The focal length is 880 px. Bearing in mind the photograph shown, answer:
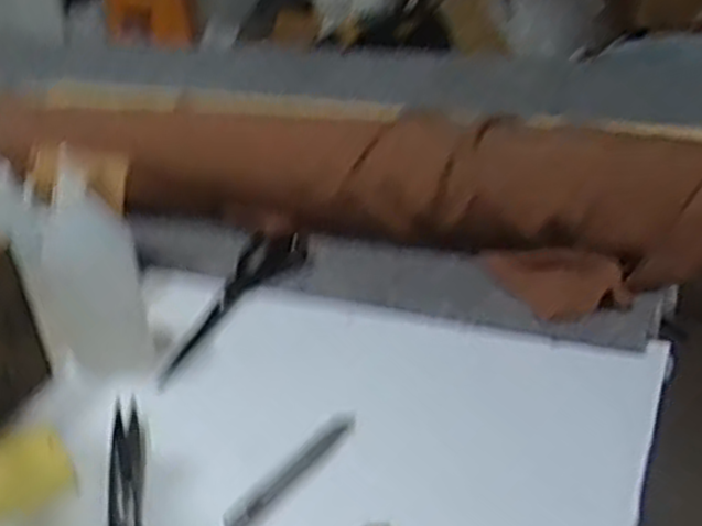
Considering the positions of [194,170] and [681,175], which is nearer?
[681,175]

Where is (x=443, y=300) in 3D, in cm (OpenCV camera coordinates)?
(8.2, 3.7, 82.4)

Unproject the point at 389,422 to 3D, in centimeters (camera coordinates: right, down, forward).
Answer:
(2.9, 12.9, 70.2)

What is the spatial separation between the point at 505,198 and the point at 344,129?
0.221 m

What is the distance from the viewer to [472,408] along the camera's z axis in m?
0.715

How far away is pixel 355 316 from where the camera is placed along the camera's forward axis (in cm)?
80.2

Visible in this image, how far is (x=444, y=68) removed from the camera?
1.369m

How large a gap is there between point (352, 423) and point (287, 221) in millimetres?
307

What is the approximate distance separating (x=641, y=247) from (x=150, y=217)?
510mm

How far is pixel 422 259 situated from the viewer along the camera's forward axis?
886 mm

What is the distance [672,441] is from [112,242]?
1.200 m

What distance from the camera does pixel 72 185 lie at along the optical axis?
70.7 cm

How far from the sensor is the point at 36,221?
0.723 meters

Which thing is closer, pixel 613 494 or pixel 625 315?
pixel 613 494

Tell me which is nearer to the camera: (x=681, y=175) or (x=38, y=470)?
(x=38, y=470)

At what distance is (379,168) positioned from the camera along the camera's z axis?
0.883m

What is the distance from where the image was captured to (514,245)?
871 mm

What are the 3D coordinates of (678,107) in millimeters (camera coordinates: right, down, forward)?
(490, -229, 1429)

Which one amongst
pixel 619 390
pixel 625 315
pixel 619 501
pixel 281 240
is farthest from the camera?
pixel 281 240

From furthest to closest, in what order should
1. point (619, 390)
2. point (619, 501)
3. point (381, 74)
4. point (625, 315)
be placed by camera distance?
point (381, 74) → point (625, 315) → point (619, 390) → point (619, 501)

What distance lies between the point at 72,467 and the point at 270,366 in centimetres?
19.1

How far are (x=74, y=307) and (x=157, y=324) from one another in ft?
0.321

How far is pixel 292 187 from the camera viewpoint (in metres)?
0.924
